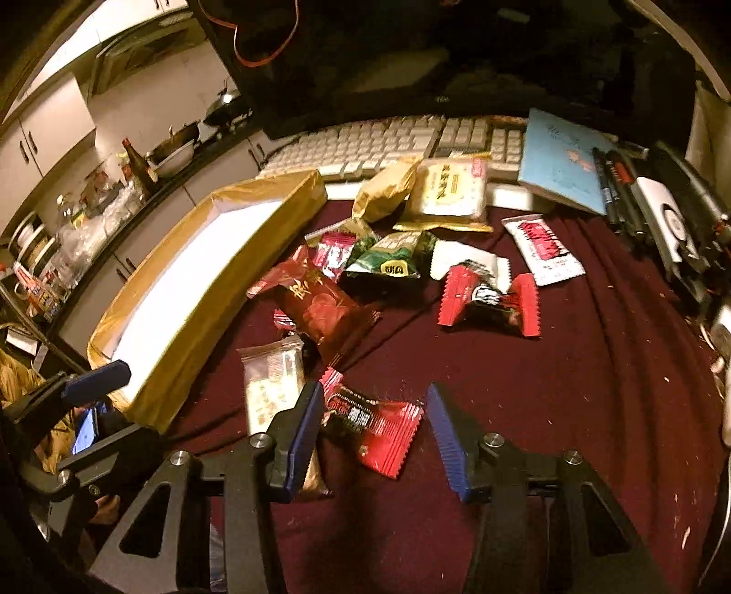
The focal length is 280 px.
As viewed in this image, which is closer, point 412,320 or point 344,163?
point 412,320

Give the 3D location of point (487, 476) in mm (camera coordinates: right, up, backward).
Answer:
(32, -45, -64)

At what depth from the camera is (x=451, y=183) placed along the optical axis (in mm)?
222

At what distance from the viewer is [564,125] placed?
21.7 cm

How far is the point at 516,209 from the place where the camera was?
22.0cm

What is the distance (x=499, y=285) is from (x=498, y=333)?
34mm

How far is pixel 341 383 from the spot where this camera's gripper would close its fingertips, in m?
0.027

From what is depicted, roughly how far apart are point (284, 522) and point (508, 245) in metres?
0.239

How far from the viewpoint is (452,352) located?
6.18 inches

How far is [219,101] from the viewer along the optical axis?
980 mm

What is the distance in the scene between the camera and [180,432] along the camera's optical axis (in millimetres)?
165

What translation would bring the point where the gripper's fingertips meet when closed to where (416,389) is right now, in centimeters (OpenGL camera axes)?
(2.3, -0.5, -2.1)

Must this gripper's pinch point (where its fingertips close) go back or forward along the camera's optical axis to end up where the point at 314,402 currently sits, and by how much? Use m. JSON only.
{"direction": "back", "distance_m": 0.026}

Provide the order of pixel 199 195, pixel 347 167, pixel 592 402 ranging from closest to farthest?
pixel 592 402, pixel 347 167, pixel 199 195

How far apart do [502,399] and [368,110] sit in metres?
0.421

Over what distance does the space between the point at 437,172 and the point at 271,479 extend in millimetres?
260

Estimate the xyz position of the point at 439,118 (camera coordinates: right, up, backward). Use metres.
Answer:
(0.090, 0.263, -0.303)

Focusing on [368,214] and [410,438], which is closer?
[410,438]

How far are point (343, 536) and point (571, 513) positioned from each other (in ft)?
0.359

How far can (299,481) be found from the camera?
7.1cm

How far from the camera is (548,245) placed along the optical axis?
0.171 metres

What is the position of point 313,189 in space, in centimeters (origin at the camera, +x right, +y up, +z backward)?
(-6.6, 13.8, -28.6)

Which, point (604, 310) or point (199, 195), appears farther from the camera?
point (199, 195)

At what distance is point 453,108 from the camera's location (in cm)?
29.5

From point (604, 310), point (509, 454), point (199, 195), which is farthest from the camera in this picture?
point (199, 195)

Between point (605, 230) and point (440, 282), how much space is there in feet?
0.486

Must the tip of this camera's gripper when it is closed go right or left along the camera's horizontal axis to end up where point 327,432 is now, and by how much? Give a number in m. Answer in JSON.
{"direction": "left", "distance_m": 0.025}
